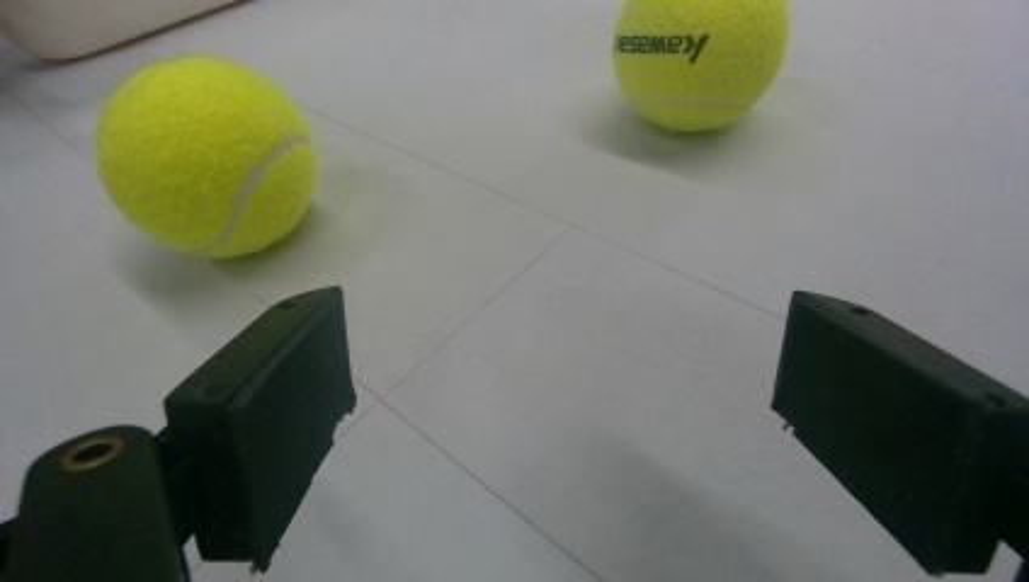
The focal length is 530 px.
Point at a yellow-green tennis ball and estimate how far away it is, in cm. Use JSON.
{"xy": [205, 151], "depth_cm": 15.5}
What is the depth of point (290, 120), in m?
0.174
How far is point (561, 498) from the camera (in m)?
0.125
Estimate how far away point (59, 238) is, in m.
0.212
